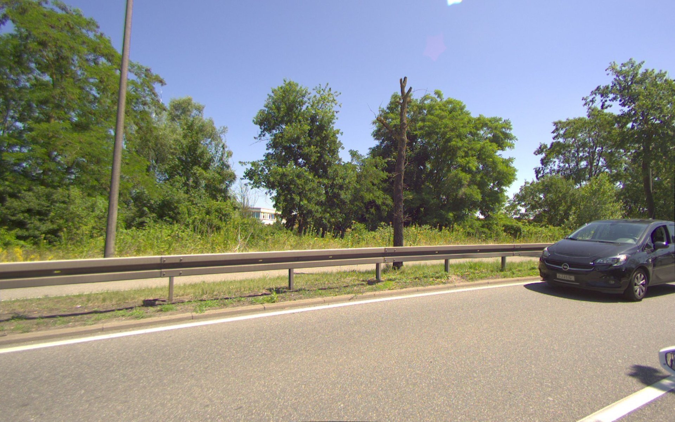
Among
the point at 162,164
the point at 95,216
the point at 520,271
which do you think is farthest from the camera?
the point at 162,164

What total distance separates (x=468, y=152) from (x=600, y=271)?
1942 centimetres

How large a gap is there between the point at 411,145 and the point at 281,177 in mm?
12073

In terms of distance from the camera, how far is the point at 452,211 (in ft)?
76.6

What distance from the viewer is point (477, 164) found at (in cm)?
2488

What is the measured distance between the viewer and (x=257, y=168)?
63.2ft

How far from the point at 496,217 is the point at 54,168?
972 inches

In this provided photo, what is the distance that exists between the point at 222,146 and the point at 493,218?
21.4 m

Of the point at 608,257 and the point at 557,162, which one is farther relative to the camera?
the point at 557,162

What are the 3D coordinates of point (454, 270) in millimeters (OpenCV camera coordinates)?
(2720, 1301, 8262)

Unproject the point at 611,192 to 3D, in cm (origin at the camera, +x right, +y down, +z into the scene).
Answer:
(2081, -154, 2653)

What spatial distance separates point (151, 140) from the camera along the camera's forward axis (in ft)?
76.8

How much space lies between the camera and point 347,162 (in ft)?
76.5

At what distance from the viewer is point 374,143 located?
29812mm

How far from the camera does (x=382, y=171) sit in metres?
24.7

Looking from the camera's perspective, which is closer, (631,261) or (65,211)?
(631,261)

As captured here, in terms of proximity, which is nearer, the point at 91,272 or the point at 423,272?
the point at 91,272

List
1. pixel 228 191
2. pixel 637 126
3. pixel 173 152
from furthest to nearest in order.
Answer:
pixel 228 191, pixel 173 152, pixel 637 126

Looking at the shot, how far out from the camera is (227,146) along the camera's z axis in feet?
91.4

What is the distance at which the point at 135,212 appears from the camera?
66.6ft

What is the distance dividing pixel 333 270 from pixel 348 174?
15.2 meters

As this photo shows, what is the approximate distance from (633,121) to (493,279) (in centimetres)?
1324

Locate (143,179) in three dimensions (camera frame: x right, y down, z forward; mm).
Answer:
(-10339, -1746, 18220)
